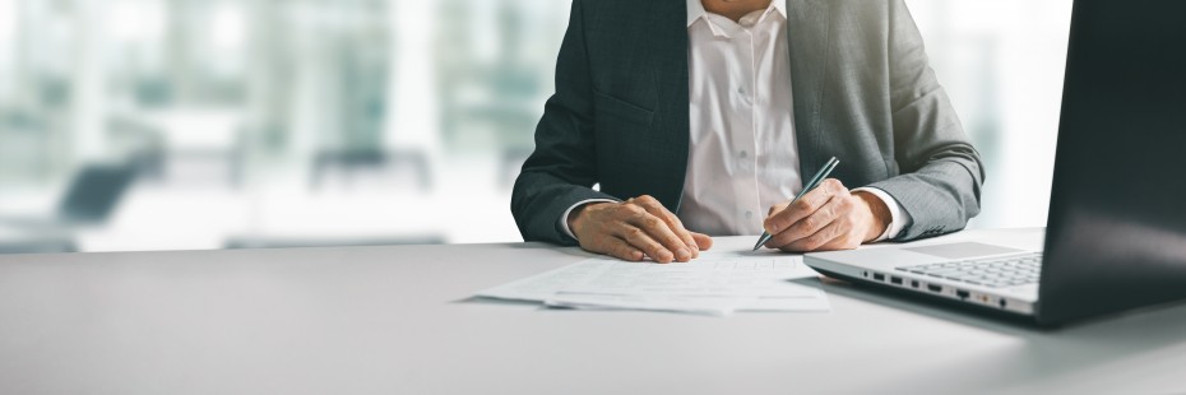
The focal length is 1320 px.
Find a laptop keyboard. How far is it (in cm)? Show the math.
Location: (986, 270)
Opposite edges: (895, 268), (1041, 269)
Size in pixels = sqrt((1041 - 895)^2 + (269 - 268)^2) = 146 px
Actual size ≈ 14.0 cm
Depth = focal length * actual size / size in pixels = 1320 * 14.0 / 146 = 126.6 cm
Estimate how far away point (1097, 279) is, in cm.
110.7
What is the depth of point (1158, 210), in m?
1.132
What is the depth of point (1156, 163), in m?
1.111
